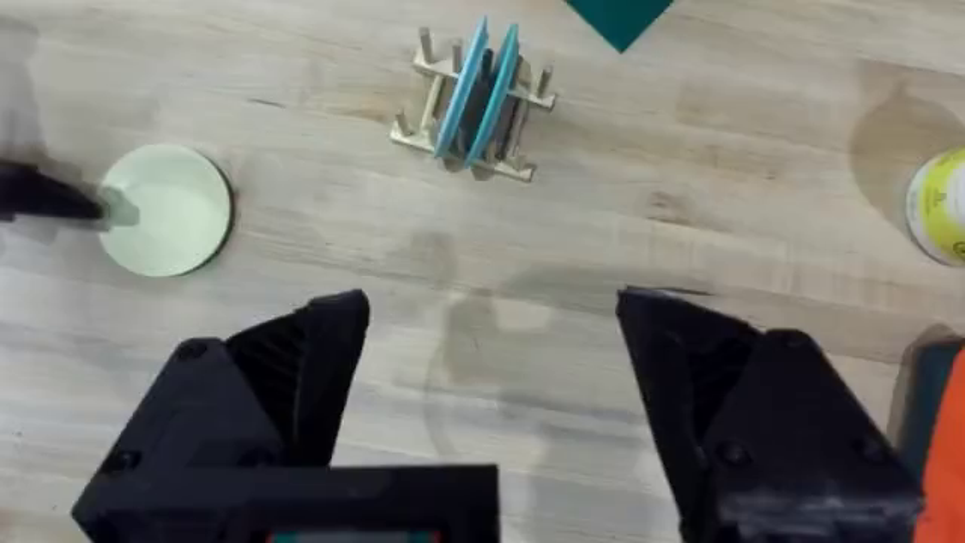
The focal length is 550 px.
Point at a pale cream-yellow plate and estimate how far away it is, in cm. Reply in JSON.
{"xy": [166, 193], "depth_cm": 48.1}
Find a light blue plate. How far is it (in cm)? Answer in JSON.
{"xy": [480, 39], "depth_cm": 38.2}
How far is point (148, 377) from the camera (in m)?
0.47
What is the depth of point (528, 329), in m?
0.48
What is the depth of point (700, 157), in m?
0.50
